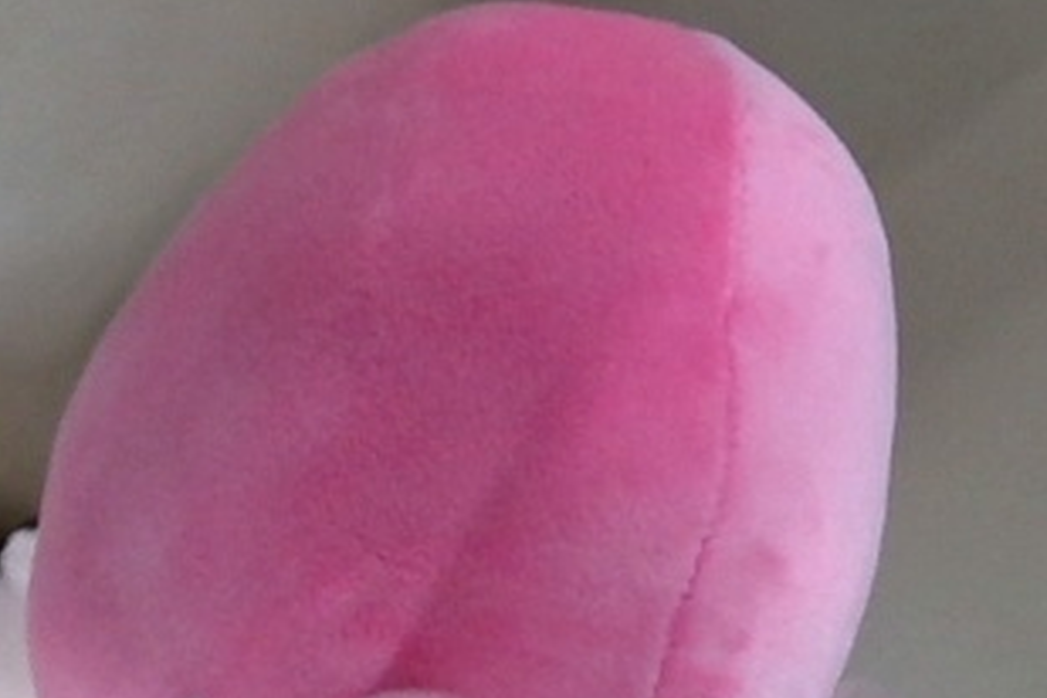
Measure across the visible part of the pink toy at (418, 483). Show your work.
Physical size ≈ 12.5 cm
Endpoints: (41, 544), (888, 408)
Size in pixels = √((888 − 41)² + (544 − 408)²) = 858 px
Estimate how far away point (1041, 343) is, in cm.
43.7
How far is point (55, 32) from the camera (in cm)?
37.9
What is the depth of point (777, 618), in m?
0.166
